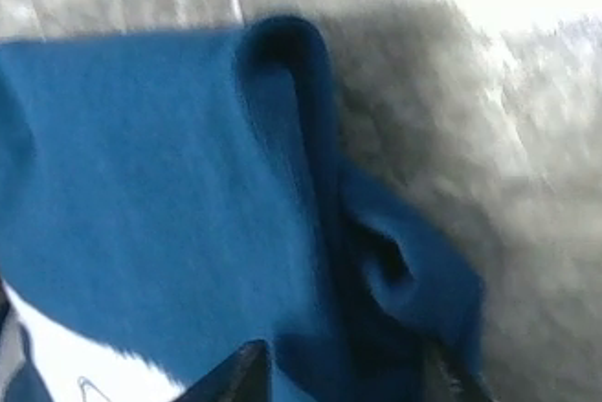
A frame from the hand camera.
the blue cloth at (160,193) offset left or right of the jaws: left 4.2 centimeters
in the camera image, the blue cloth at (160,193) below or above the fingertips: above
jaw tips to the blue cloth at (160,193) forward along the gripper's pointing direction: 3.5 centimeters
